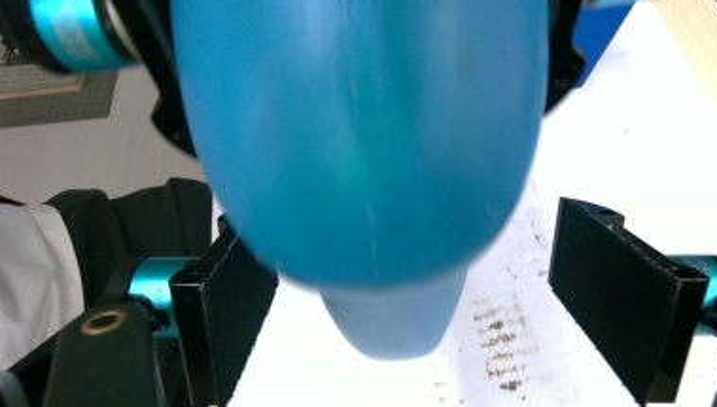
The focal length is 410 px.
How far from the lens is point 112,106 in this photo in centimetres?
139.2

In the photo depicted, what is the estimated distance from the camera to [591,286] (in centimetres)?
8.6

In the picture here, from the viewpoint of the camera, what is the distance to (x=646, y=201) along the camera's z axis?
36.0 centimetres

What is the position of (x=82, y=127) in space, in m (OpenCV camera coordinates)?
(-0.908, -0.249, 1.367)

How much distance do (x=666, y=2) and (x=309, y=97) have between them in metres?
0.59

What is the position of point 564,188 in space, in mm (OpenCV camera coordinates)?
(190, -14, 373)

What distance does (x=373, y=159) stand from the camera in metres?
0.06

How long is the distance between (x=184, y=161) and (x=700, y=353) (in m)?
1.27

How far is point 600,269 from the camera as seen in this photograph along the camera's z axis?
83mm

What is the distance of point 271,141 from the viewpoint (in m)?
0.06

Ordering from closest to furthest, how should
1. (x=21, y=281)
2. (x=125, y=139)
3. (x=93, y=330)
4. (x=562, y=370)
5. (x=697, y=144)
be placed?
(x=93, y=330) → (x=562, y=370) → (x=21, y=281) → (x=697, y=144) → (x=125, y=139)

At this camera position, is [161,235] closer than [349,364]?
No

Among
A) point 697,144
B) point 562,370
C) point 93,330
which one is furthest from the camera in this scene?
point 697,144

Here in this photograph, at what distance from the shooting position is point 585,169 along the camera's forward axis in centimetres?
37.8

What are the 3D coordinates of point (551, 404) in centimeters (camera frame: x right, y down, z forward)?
(14.6, 15.1, 30.5)

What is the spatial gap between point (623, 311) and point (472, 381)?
271 mm

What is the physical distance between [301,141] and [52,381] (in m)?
0.04

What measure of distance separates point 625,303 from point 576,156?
35.3cm

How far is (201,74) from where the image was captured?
0.07 metres

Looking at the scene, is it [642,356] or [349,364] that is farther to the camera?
[349,364]

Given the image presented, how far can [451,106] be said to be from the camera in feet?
0.20

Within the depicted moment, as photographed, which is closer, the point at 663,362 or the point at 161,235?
the point at 663,362

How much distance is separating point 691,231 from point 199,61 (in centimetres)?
42.3
